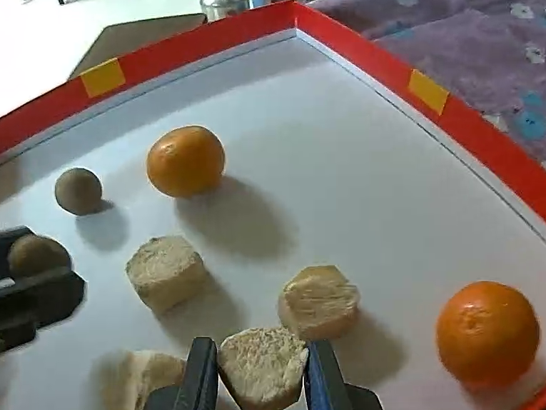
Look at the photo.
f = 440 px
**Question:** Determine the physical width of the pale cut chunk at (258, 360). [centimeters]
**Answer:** 2.4 cm.

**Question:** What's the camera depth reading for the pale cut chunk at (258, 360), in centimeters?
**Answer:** 11.6 cm.

